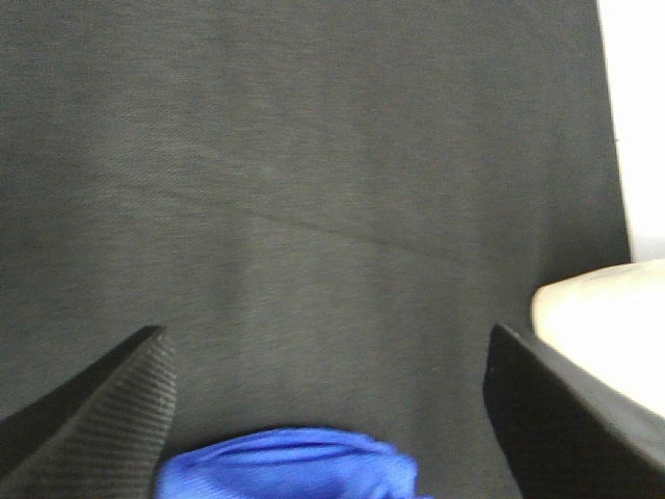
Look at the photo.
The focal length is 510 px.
Operator: farther from camera: the point at 421,443 than the point at 519,411?
Robot: yes
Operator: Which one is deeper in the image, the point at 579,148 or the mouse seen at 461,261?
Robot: no mouse in this image
Operator: How far from the camera would you say the towel seen at 291,464 is? Answer in cm. Digits only.
Robot: 29.6
